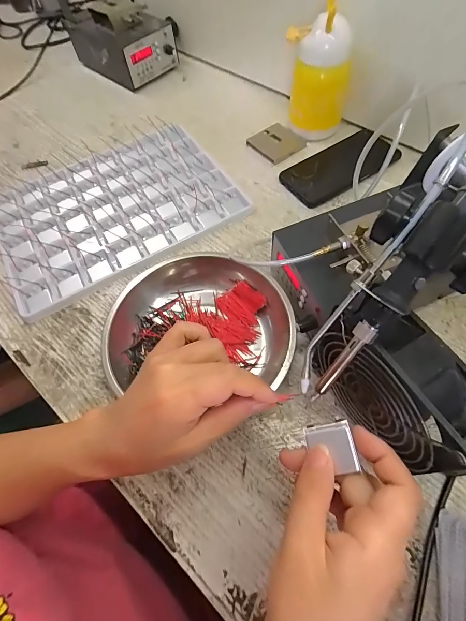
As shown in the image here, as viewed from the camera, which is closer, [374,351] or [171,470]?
[374,351]

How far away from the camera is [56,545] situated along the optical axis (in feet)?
0.995

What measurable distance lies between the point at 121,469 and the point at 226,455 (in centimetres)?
10.5

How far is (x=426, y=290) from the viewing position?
13.67 inches

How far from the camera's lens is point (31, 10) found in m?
0.783

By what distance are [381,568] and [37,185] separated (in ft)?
1.906

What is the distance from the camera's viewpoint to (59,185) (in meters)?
0.474

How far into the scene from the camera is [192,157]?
482 mm

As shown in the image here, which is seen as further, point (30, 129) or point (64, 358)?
point (30, 129)

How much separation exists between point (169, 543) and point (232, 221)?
349mm

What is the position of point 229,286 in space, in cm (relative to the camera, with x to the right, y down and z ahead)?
(-0.4, -2.7, 37.4)

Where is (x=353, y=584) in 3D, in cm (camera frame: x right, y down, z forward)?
(5.7, 12.9, 15.4)

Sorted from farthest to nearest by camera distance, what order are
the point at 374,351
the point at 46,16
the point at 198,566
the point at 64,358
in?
the point at 46,16 → the point at 64,358 → the point at 198,566 → the point at 374,351

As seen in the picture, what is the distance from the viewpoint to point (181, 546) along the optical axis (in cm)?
26.7

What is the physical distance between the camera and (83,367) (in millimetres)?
348

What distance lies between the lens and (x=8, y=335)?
0.372 metres

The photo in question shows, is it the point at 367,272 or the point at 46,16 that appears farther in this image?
the point at 46,16

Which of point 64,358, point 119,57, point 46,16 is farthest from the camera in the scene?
point 46,16

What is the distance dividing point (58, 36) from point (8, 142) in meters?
0.362

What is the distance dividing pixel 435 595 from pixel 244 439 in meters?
0.178

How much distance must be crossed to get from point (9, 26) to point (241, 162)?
72.1 centimetres

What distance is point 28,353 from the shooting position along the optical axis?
0.363 metres

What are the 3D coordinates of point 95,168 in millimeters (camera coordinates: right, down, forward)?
(-206, -213, 492)
